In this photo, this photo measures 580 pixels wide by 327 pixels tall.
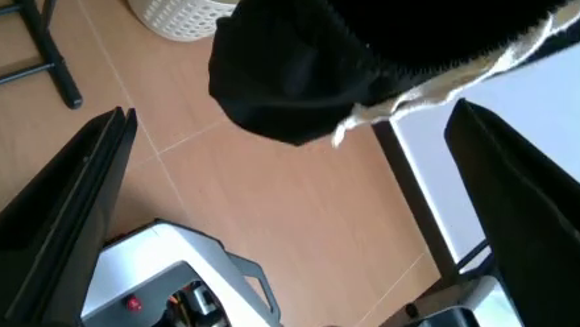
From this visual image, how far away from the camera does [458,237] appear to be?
1.728m

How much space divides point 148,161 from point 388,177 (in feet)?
3.131

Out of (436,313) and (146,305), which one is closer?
(436,313)

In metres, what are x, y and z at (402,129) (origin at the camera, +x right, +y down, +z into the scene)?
(0.418, -0.129, 1.631)

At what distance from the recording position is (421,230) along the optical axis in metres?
1.790

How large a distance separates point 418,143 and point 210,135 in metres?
0.784

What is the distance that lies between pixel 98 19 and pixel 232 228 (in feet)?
2.356

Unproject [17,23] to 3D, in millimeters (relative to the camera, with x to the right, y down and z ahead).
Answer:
(-698, -360, 1025)

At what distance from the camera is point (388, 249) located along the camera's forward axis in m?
1.664

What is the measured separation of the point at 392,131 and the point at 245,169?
2.066ft

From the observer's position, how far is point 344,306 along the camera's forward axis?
1493 mm

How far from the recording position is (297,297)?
1.381 m

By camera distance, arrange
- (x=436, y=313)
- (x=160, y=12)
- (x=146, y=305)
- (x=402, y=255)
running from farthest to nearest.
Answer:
(x=402, y=255) > (x=160, y=12) > (x=146, y=305) > (x=436, y=313)

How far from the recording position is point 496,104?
137.0 cm

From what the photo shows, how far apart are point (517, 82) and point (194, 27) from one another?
950 millimetres

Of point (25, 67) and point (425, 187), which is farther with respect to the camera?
point (425, 187)

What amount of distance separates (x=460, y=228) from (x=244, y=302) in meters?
1.062

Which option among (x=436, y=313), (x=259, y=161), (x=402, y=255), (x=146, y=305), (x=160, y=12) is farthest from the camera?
(x=402, y=255)

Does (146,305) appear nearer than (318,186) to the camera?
Yes

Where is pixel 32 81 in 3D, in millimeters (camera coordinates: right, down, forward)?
(-658, -210, 1035)

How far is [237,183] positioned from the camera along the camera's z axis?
1.323 meters

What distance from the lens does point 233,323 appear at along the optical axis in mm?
928

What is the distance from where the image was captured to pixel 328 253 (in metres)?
1.491
